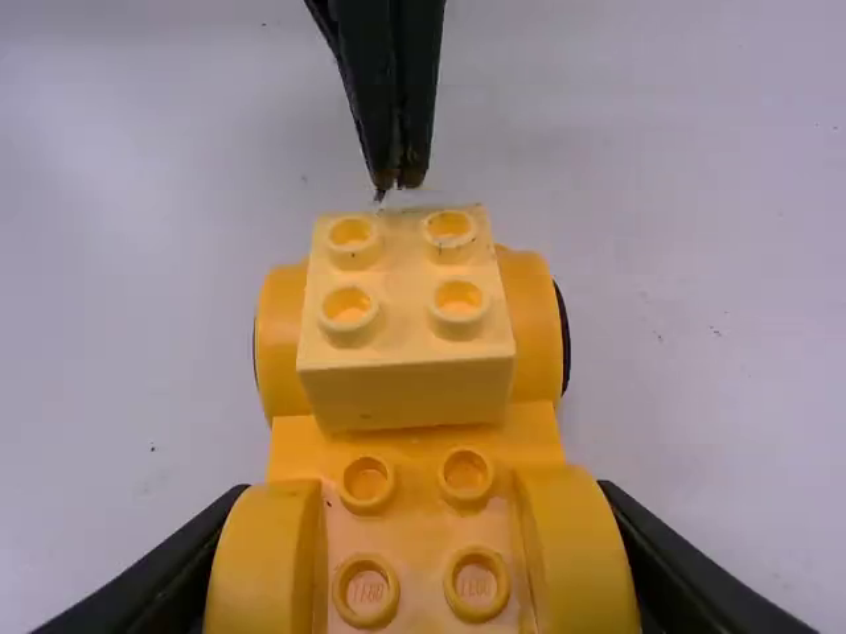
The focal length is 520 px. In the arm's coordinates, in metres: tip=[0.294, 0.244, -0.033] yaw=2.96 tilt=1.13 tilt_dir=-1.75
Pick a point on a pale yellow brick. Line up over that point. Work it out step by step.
Pale yellow brick: pixel (402, 293)
Going straight down, the gripper lands at: (428, 513)
Offset right in the picture ≈ -0.004 m
Offset up in the picture ≈ 0.025 m
Picture right, in the arm's axes = (cos(yaw), sin(yaw)) = (cos(2.96), sin(2.96)) = (-0.984, 0.181)
Picture up, in the arm's axes = (-sin(yaw), cos(yaw)) = (-0.181, -0.984)
Move = offset right × picture right + offset up × picture up = -0.004 × (-0.984, 0.181) + 0.025 × (-0.181, -0.984) = (-0.001, -0.025) m
New position = tip + move = (0.294, 0.244) + (-0.001, -0.025) = (0.293, 0.219) m
Length of the move = √((-0.001)² + (-0.025)²) = 0.025 m
Already lined up (within 0.02 m)? 0.025 ≥ 0.02, so no
